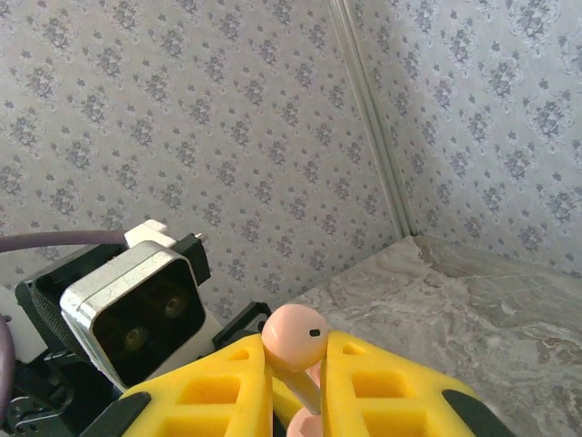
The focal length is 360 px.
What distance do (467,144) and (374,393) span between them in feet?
2.11

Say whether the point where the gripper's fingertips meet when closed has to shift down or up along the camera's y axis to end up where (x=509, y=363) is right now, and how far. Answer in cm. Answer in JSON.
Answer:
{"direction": "down", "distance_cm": 13.6}

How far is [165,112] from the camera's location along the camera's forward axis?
666 millimetres

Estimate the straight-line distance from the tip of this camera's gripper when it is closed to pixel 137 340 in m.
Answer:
0.07

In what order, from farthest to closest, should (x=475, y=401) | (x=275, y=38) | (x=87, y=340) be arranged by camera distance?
(x=275, y=38) → (x=87, y=340) → (x=475, y=401)

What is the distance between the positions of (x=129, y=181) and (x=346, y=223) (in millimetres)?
472

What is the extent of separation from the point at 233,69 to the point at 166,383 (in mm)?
716

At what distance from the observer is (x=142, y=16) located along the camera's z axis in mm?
631

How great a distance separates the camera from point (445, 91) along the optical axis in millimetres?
618

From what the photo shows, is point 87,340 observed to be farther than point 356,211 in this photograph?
No

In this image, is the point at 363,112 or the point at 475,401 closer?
the point at 475,401

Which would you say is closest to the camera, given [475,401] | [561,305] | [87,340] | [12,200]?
[475,401]

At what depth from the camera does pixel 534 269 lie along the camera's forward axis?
0.56 meters

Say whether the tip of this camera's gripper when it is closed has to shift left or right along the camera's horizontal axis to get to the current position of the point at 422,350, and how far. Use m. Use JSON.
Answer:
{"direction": "right", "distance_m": 0.178}

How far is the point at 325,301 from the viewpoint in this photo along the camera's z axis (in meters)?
0.70

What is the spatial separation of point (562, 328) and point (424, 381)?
494 millimetres

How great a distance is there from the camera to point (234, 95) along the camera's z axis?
0.71 metres

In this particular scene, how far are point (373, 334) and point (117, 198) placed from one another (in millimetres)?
512

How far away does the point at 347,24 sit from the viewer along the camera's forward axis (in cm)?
75.2

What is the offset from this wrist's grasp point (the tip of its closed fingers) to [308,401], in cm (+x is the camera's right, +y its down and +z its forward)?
(0.3, 1.4, 0.1)

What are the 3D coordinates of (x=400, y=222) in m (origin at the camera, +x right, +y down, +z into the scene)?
(0.267, 0.009, 0.876)

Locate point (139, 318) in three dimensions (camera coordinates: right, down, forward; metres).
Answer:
(-0.055, 0.036, 0.128)

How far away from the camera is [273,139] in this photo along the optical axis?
0.75 meters

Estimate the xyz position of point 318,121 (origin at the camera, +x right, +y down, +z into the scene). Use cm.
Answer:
(5.8, -21.3, 77.7)

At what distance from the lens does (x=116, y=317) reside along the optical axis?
0.12 m

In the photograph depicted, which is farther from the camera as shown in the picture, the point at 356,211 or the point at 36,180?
the point at 356,211

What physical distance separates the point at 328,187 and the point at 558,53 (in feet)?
1.53
